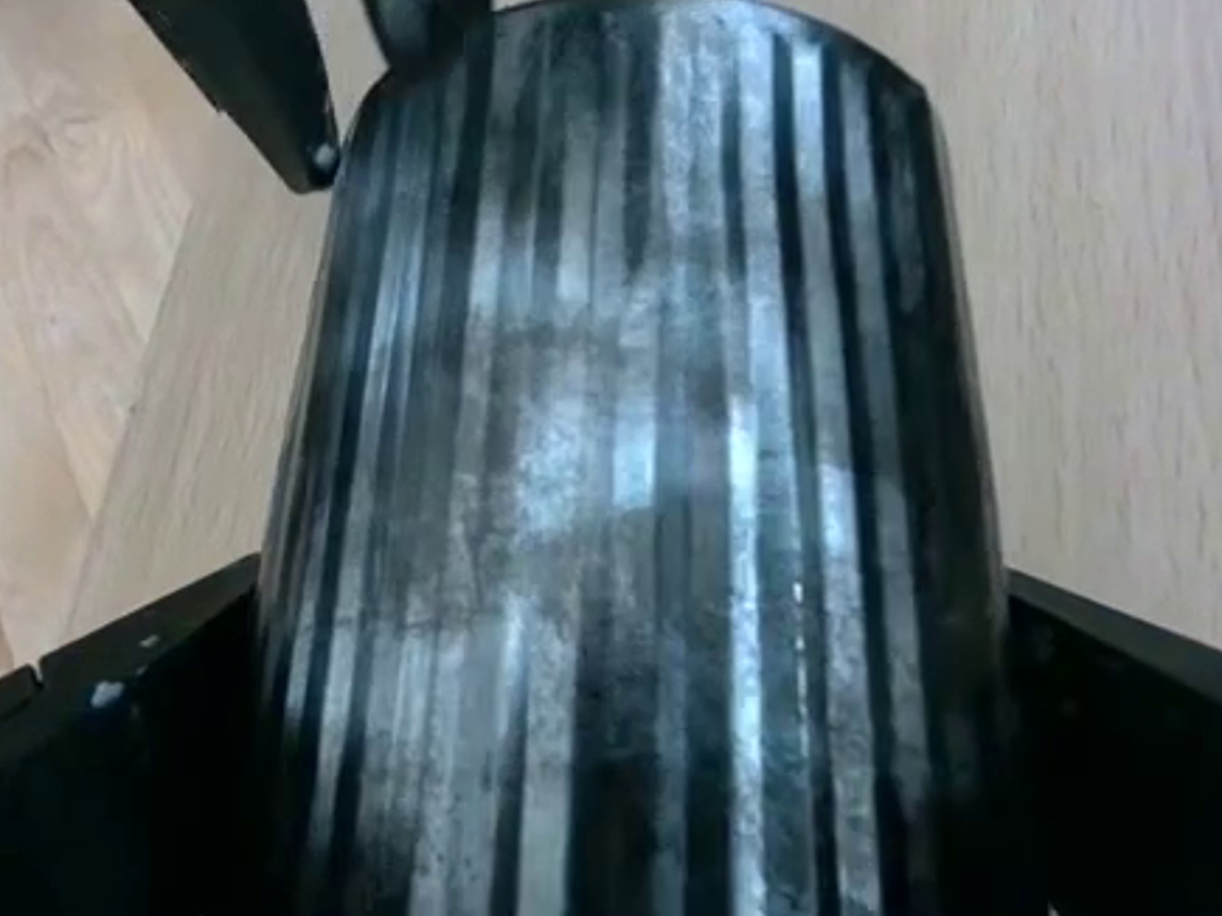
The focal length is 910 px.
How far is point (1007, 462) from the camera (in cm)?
13.1
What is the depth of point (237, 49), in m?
0.099
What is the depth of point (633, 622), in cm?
6.4
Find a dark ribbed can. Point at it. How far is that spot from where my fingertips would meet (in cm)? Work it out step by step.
Where the fingertips would meet: at (601, 590), depth ≈ 10.9 cm
Dark ribbed can: at (636, 717), depth ≈ 6.2 cm
Forward = object depth - fingertip depth = 6.2 - 10.9 = -4.7 cm
Right of the fingertips ≈ -0.2 cm
Down from the fingertips ≈ 0.1 cm
Straight-line distance = sqrt(forward^2 + right^2 + down^2) = sqrt((-4.7)^2 + (-0.2)^2 + 0.1^2) = 4.7 cm
